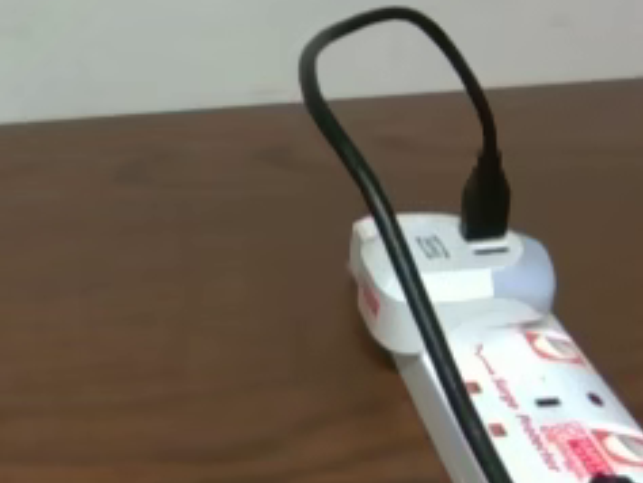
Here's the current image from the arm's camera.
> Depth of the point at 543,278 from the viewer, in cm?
35.7 cm.
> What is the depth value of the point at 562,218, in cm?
49.5 cm.
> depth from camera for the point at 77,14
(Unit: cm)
57.1 cm.
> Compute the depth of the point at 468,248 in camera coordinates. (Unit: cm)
35.8 cm.
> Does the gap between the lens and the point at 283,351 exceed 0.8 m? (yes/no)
No.
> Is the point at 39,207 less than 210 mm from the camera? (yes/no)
No.
